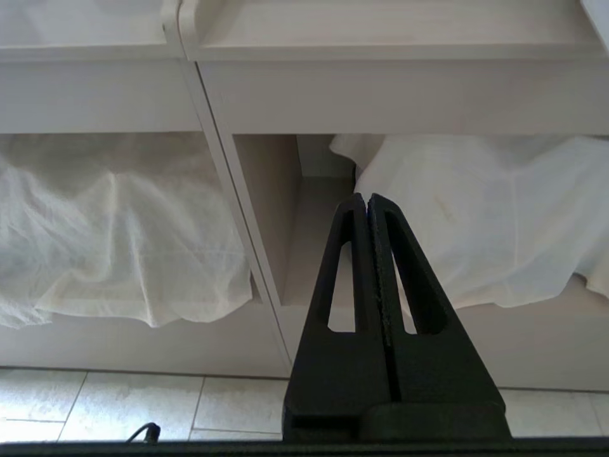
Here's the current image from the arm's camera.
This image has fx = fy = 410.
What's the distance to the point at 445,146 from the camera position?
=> 22.4 in
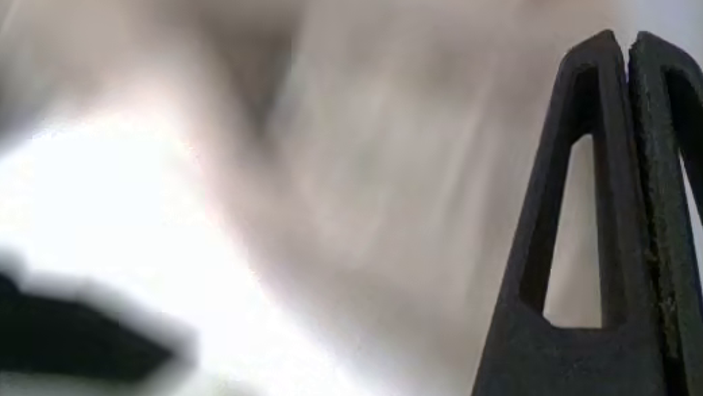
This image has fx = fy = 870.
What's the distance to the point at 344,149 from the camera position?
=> 57.8 in
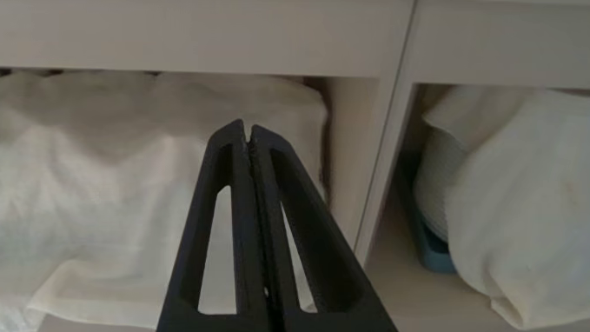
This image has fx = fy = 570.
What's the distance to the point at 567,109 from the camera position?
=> 30.1 in
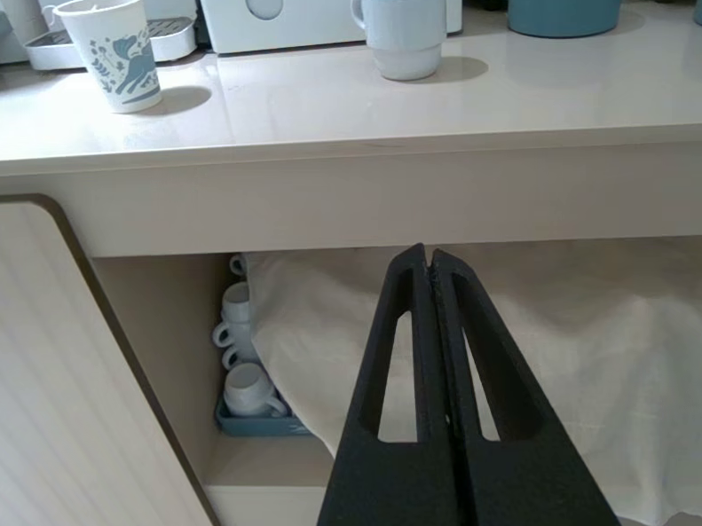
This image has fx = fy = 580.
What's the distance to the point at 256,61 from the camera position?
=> 25.1 in
